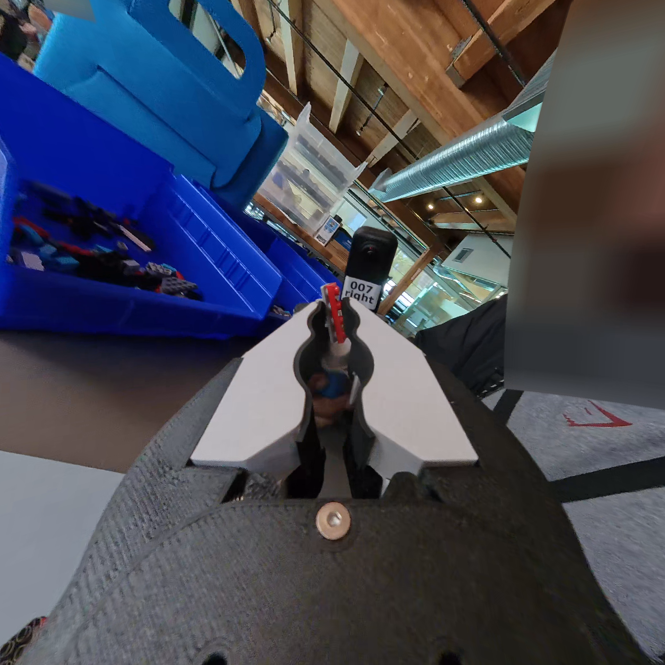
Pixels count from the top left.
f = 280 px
Q1. What's the distance from my viewpoint to point [190, 413]?
A1. 3.0 inches

Q2. What's the distance from my viewpoint to point [277, 261]?
A2. 23.9 inches

Q3. What's the distance from my viewpoint to point [249, 367]?
A3. 3.6 inches

Q4. What's the distance from my viewpoint to point [508, 47]?
A4. 99.9 inches

Q5. What's the distance from my viewpoint to point [66, 456]?
A5. 5.6 inches

Q6. What's the distance from my viewpoint to point [447, 451]?
A6. 2.6 inches

Q7. Point [447, 451] is how far from point [277, 261]?
A7. 23.2 inches

